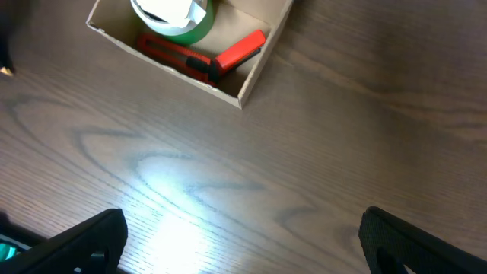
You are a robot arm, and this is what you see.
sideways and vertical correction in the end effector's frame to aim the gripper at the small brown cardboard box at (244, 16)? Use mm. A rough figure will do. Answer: right: 3mm, up: 81mm
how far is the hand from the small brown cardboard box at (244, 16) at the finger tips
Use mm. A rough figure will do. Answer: 341mm
